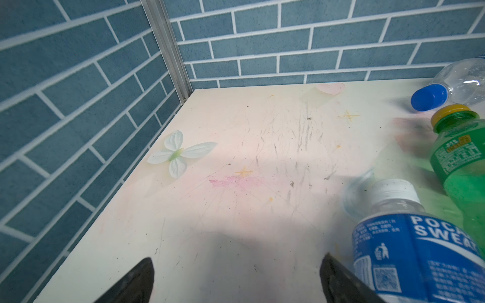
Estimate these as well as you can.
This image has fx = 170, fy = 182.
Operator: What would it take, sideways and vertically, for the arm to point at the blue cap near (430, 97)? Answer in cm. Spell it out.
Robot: Right: twenty-six centimetres and up: six centimetres
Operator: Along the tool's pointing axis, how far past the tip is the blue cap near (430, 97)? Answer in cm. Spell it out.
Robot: Eighteen centimetres
